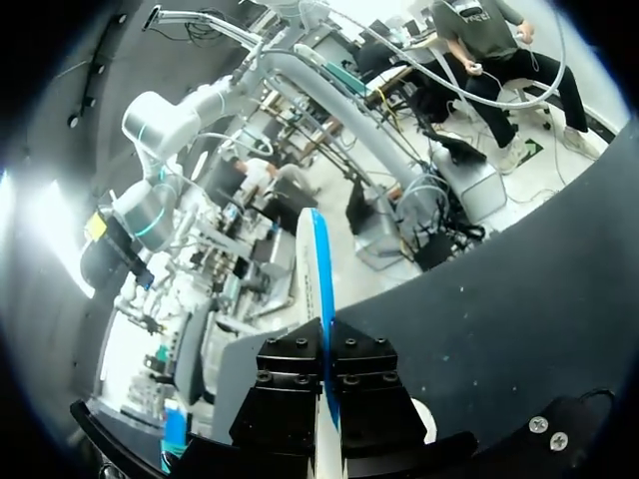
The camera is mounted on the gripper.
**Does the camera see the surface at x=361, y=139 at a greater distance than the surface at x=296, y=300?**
no

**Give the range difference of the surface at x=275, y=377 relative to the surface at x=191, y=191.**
Estimated -3727 millimetres.

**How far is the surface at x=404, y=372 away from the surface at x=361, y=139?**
It comes to 810 millimetres.

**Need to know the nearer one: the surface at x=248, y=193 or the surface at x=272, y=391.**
The surface at x=272, y=391 sits closer.

